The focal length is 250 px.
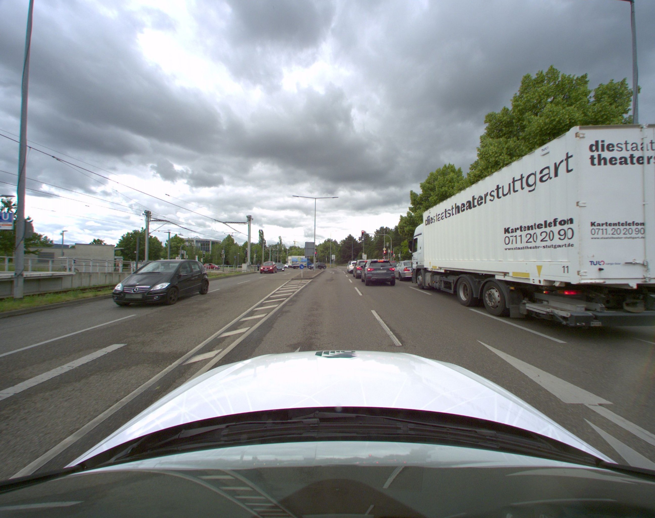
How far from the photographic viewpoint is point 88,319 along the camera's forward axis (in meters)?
6.52

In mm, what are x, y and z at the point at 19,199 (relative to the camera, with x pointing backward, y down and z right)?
(-8165, -1921, -10422)

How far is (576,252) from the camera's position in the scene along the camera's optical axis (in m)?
4.12

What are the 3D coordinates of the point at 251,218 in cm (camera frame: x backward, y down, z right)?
(-3536, -549, -1164)

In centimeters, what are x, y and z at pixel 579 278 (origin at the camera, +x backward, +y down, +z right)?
(-414, 35, 418)

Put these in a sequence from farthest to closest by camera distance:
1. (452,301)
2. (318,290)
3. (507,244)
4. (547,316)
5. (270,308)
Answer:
(318,290), (452,301), (270,308), (507,244), (547,316)

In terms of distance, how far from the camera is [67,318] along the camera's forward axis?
6656 mm

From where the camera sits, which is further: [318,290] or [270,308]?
[318,290]

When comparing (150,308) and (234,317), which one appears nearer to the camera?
(234,317)

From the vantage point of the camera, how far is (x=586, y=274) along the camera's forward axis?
4.11 metres

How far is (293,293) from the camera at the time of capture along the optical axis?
11.4 metres

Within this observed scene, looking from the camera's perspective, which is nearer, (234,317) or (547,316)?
(547,316)

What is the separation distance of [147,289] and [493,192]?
11.1m

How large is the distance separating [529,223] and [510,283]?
5.61 ft

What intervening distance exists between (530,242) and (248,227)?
33981 mm

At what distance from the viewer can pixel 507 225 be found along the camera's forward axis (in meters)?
5.78

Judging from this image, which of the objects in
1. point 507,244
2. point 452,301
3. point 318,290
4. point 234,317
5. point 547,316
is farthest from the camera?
point 318,290

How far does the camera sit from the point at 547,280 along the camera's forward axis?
477 cm

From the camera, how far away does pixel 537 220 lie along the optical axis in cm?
490

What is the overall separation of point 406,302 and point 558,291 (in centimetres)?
441

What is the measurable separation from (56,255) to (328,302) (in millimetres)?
40374

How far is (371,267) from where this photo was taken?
544 inches

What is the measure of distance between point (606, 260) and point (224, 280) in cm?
2091
